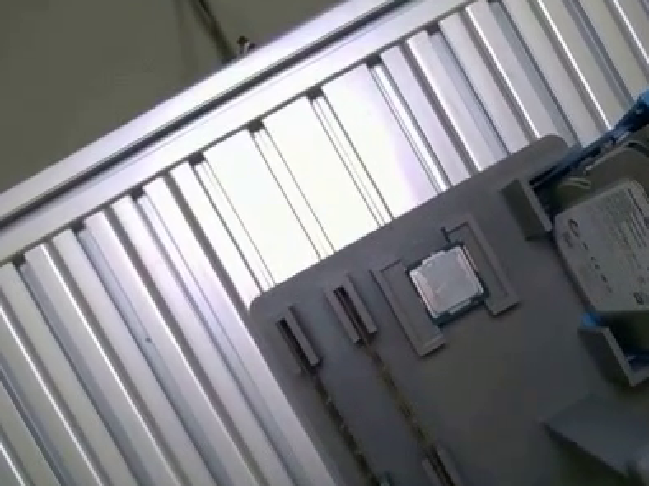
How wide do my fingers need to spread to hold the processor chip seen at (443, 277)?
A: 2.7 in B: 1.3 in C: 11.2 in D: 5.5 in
B: 1.3 in

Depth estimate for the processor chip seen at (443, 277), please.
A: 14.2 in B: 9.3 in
A: 14.2 in

